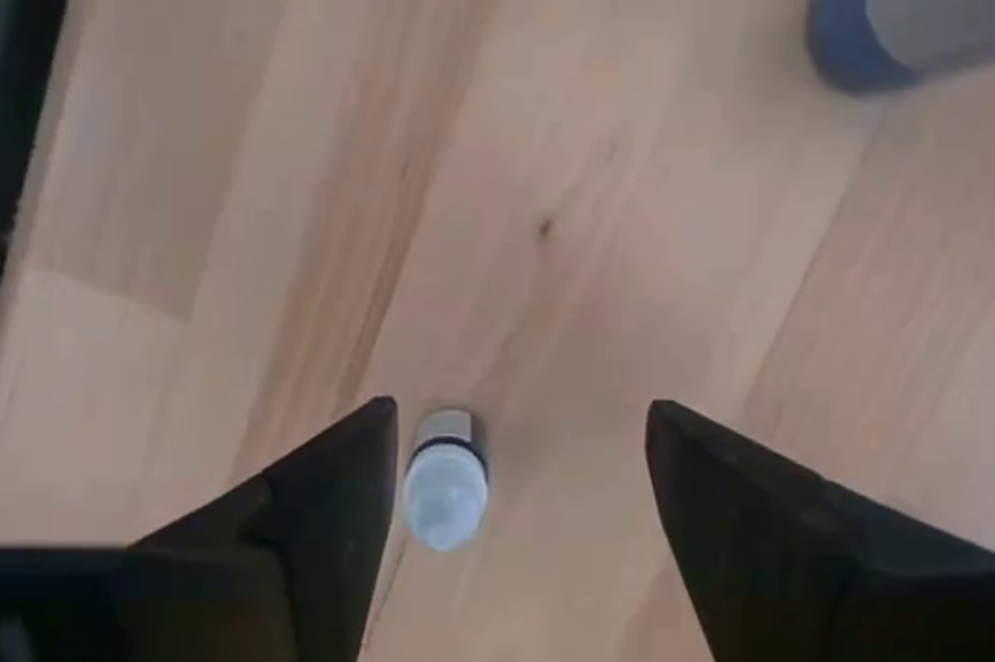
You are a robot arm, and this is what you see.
Looking at this shot, is the blue bottle at (941, 38) on the right side of the fingertips? Reply YES or NO.

YES

In this image, which way should the gripper move vertically to get farther from the tiny bottle at (442, 490)? Answer up or down.

up

Relative to the photo, should the tiny bottle at (442, 490) be pushed down or up so it arrives at the blue bottle at (941, 38)?

up

